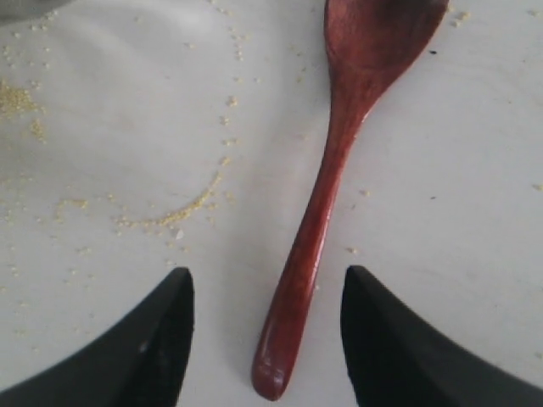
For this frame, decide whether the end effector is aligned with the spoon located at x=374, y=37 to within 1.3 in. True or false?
False.
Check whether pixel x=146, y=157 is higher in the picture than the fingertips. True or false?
True.
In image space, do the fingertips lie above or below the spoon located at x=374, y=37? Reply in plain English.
The fingertips appear below the spoon located at x=374, y=37 in the picture.
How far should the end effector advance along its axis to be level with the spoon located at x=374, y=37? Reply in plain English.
Along the gripper's pointing direction, the spoon located at x=374, y=37 lies ahead of the fingertips by 6.1 cm.
